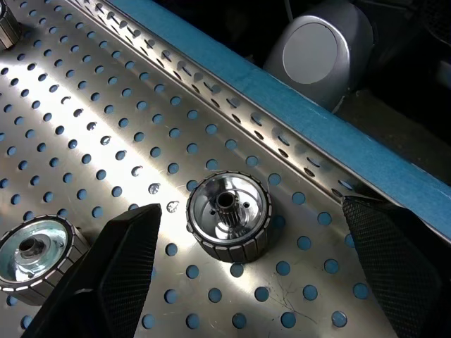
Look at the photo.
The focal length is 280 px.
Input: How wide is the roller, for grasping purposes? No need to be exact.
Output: 4 centimetres.
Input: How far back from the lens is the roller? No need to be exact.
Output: 12 centimetres.
